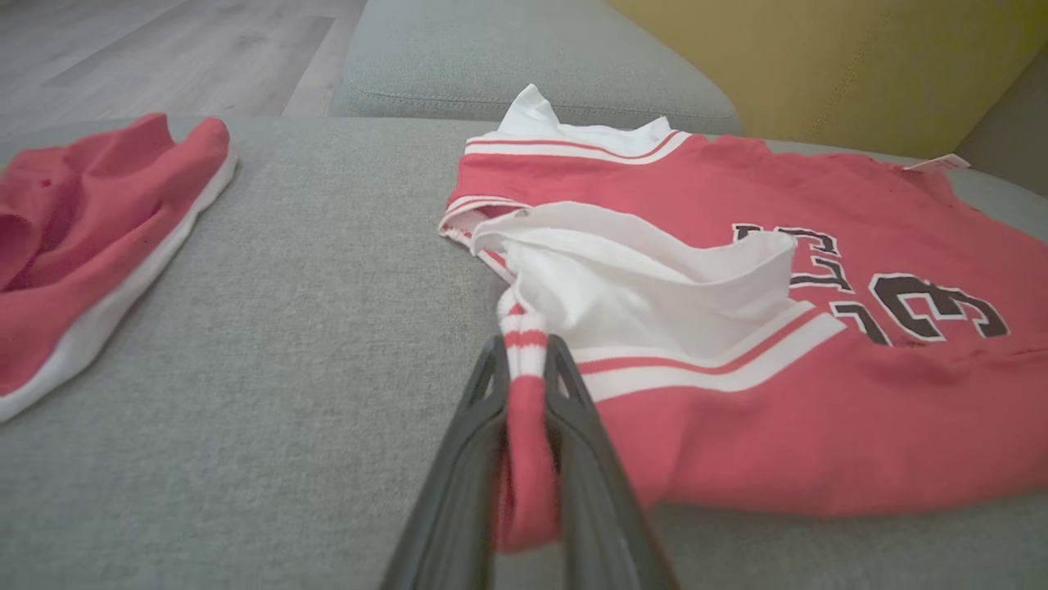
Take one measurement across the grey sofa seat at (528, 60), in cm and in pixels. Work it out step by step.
Real span ≈ 49.5 cm
Edge pixels: (348, 52), (694, 68)
Apparent span = √((694 − 348)² + (68 − 52)²) = 346 px
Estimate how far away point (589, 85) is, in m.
0.489
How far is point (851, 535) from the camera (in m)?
0.126
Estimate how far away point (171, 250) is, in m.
0.168
